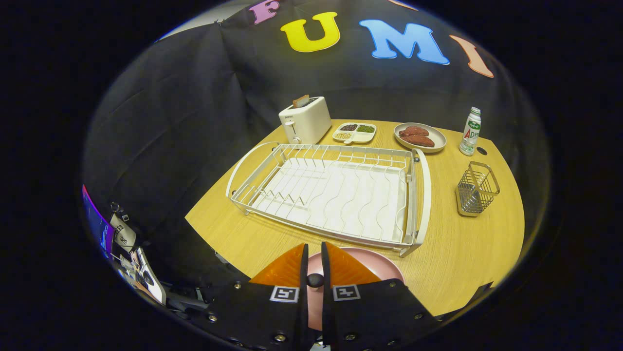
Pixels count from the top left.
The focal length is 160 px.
**Question:** Where in the image do you see a dish rack, and how far from the camera (in centimeters)?
**Answer:** (331,192), 37 centimeters

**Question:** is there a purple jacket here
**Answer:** Nope

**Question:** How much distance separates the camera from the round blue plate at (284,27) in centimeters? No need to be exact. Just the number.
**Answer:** Not in view

**Question:** What's the distance from my viewpoint to the white toaster in centimeters? No need to be exact. Just the number.
**Answer:** 49

